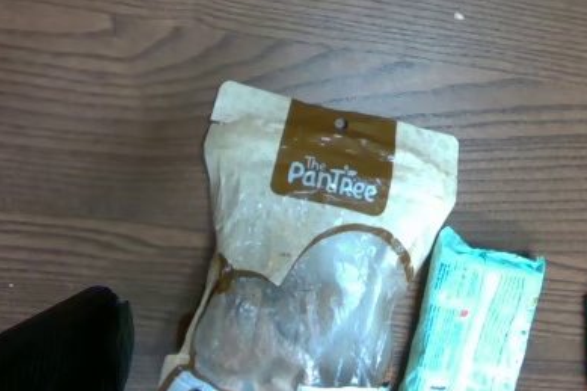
| end effector approach offset of the green packet at pixel (470, 341) | 6 inches |
| hand lateral shift for the green packet at pixel (470, 341) | right: 3 inches |
| the green packet at pixel (470, 341) above/below tool axis (wrist cam) | down: 7 inches |
